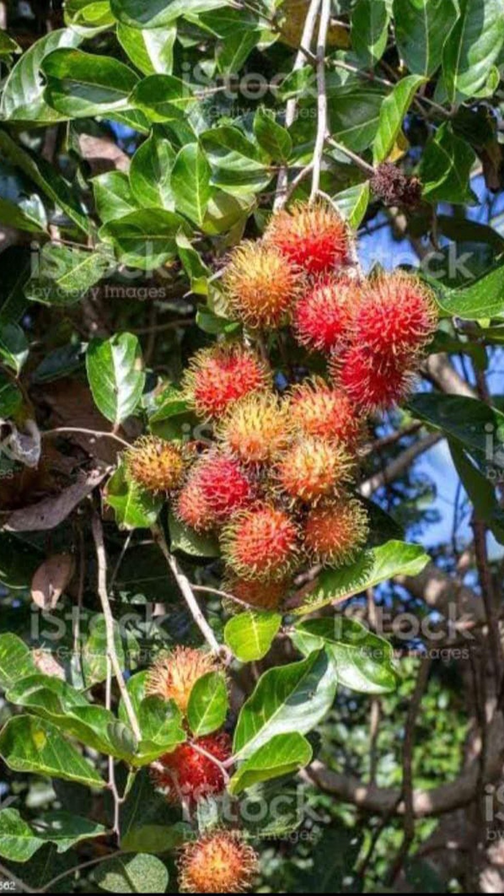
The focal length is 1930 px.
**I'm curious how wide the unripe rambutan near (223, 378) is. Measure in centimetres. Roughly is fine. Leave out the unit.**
5

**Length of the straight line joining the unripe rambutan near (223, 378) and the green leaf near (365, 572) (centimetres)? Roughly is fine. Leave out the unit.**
14

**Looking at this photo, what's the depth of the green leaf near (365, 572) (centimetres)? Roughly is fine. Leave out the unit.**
115

